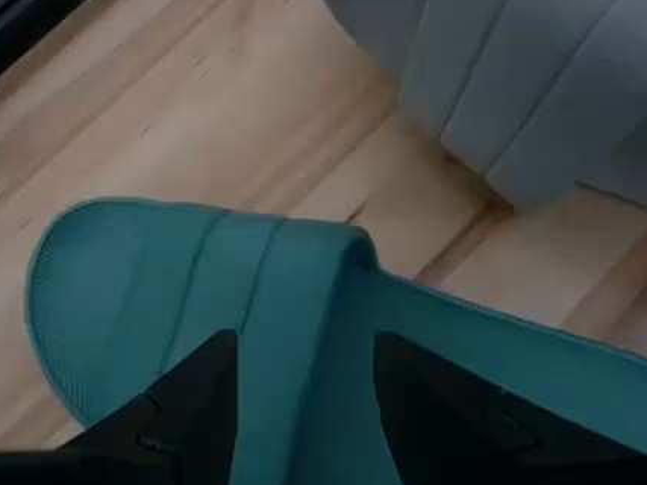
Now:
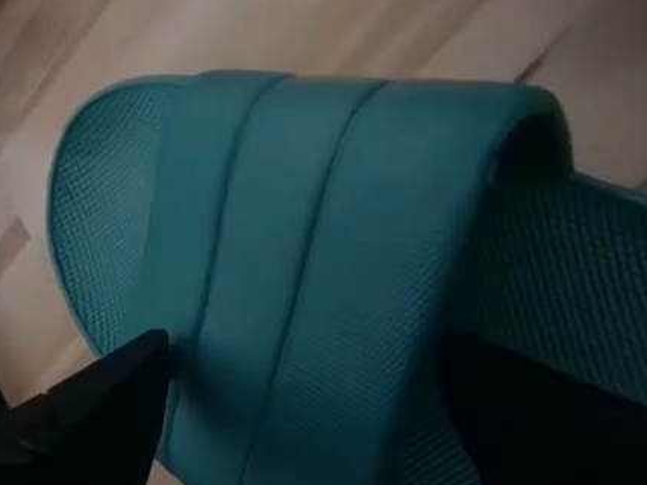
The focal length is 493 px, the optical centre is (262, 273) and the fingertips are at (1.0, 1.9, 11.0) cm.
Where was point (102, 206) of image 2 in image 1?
[77, 290]
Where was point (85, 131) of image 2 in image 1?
[67, 231]
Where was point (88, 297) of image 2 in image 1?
[60, 357]
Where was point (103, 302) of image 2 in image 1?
[72, 363]
